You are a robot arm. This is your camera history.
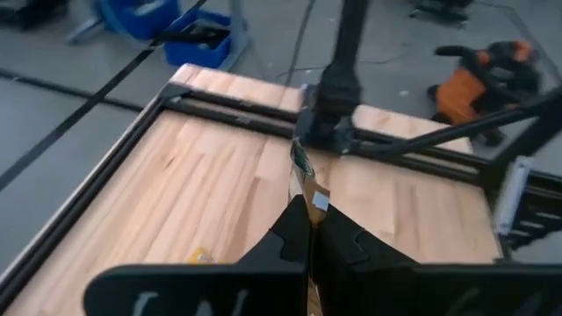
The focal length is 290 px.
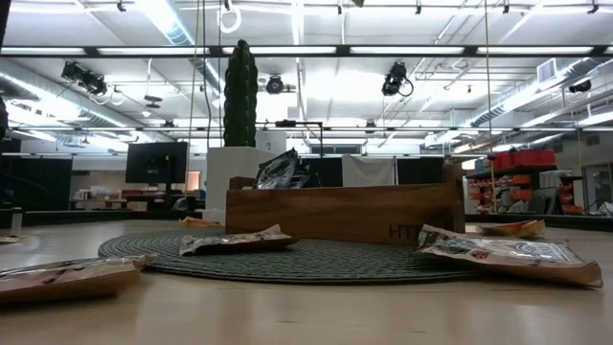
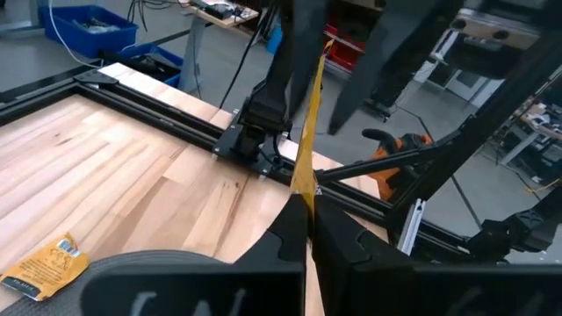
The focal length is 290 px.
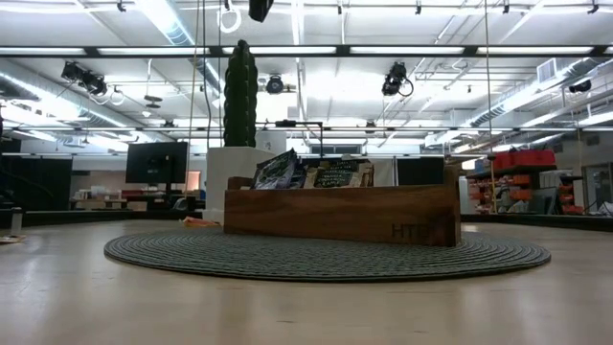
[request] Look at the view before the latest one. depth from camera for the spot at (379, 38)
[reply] Roughly 4.9 in.
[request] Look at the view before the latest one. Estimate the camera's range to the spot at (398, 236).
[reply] Roughly 24.0 in.
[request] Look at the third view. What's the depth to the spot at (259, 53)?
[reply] Roughly 161.8 in.
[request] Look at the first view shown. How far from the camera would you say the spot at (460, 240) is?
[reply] Roughly 20.5 in.
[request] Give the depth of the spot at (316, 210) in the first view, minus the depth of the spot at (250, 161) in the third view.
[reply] -20.0 in.
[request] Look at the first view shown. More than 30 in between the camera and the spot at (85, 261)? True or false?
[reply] False.
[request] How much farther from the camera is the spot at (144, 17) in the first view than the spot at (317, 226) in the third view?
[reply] 84.1 in.
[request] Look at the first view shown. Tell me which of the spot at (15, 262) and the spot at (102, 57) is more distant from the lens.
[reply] The spot at (102, 57).
